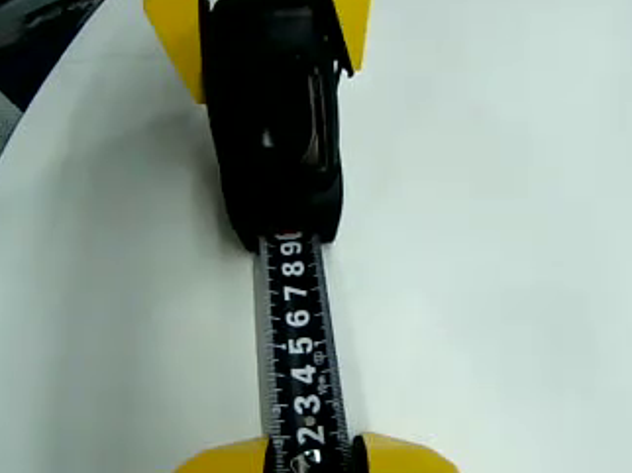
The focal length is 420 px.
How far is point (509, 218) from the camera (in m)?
0.176
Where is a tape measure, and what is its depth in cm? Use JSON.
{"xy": [309, 436], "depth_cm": 11.1}
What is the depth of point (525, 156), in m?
0.200
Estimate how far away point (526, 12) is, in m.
0.317
